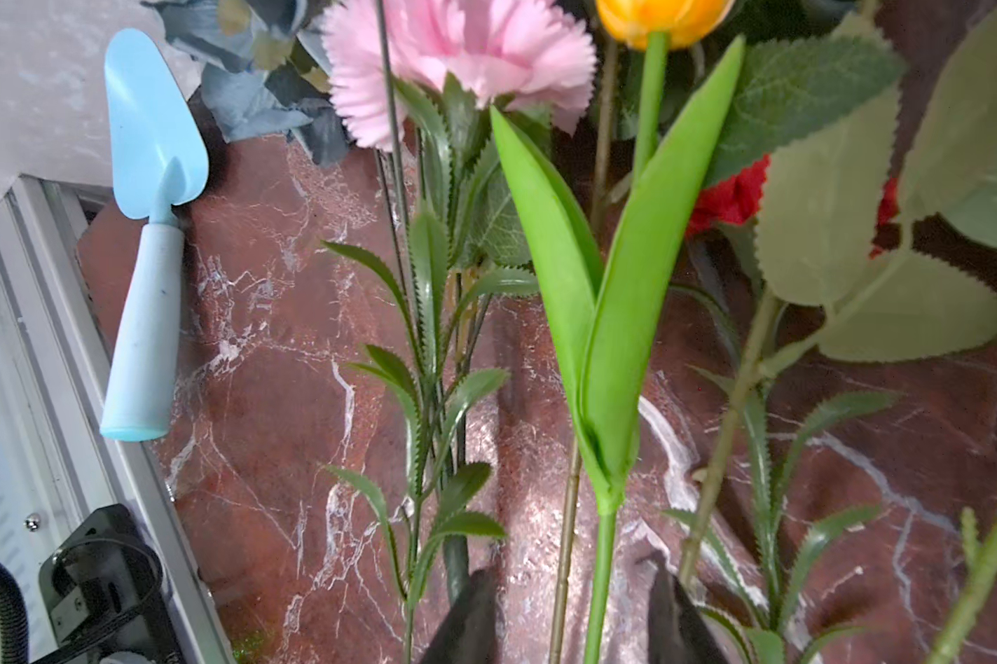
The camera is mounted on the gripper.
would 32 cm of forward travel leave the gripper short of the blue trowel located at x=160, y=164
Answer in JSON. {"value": false}
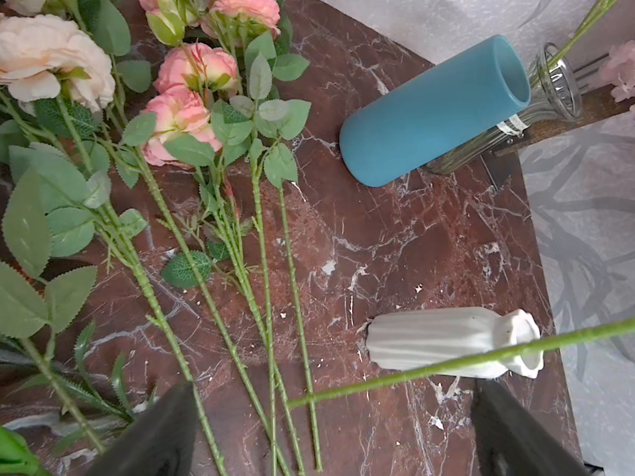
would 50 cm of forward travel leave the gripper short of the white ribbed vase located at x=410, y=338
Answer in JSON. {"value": false}
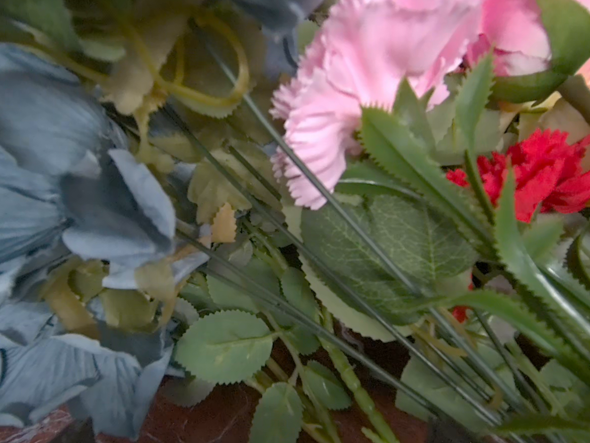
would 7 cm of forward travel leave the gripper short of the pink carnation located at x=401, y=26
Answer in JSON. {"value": false}
